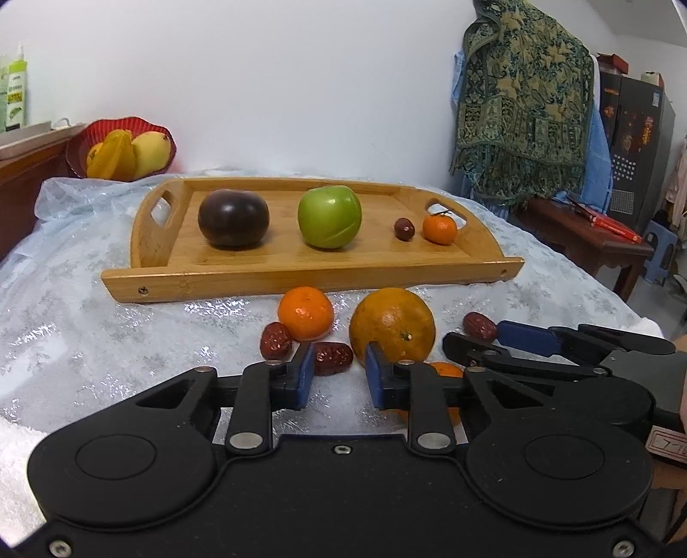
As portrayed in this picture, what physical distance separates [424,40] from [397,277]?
743 millimetres

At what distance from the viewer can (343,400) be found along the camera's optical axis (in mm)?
169

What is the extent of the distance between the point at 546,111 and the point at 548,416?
1025mm

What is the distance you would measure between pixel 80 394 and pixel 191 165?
0.641 meters

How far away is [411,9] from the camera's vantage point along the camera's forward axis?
60.1 centimetres

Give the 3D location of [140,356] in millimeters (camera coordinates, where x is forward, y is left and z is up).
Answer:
(166, 125, -53)

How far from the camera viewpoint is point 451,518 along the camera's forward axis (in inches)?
1.53

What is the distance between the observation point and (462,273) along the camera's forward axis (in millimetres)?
282

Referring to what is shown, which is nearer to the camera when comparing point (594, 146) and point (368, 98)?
point (368, 98)

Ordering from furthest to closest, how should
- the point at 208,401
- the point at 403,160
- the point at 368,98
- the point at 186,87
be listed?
1. the point at 403,160
2. the point at 368,98
3. the point at 186,87
4. the point at 208,401

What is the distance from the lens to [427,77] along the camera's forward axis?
2.350ft

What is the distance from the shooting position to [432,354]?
8.24 inches

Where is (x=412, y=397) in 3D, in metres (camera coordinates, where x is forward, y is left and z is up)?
(0.082, -0.019, -0.035)

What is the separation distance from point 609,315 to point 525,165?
24.24 inches

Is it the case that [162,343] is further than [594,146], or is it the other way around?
[594,146]

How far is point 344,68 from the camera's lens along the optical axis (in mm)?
649

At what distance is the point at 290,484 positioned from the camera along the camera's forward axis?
0.049m

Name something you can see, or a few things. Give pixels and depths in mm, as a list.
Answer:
- red date [404, 228]: 339 mm
- hanging patterned shawl [524, 99]: 706 mm
- green apple [329, 217]: 271 mm
- wooden side table [601, 241]: 538 mm
- dark purple fruit [233, 218]: 256 mm
- red bowl [143, 126]: 517 mm
